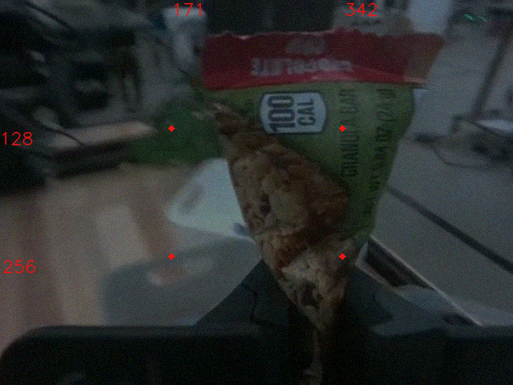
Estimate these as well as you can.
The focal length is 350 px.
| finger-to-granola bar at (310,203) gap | 4 centimetres |
